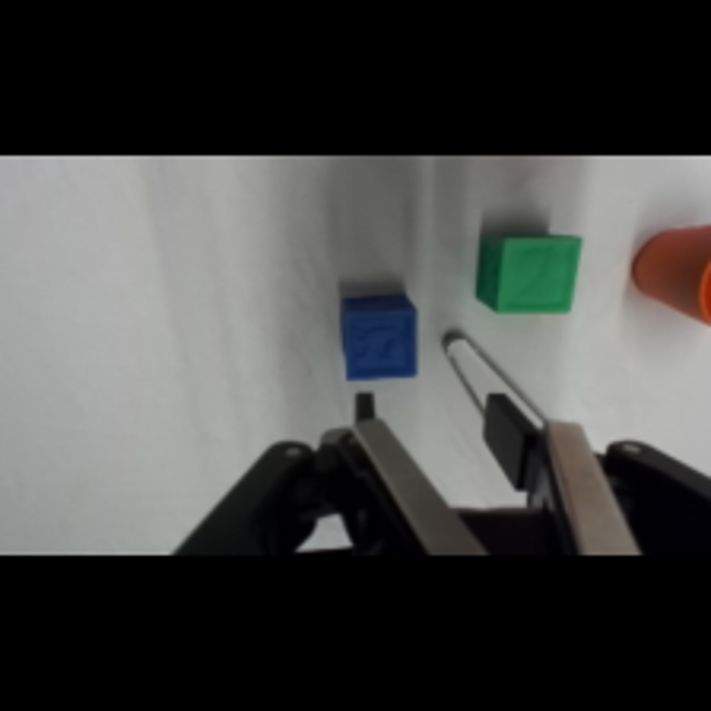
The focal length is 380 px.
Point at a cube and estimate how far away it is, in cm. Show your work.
Pixel: (379, 331)
Edge pixels: (344, 338), (417, 338)
Span in the image = 417 − 344 = 73 px
Actual span ≈ 5.5 cm
Depth = focal length × actual span ÷ span in the image = 380 × 5.5 ÷ 73 = 28.6 cm
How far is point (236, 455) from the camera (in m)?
0.377
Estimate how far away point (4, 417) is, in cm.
35.5
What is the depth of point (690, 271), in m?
0.264
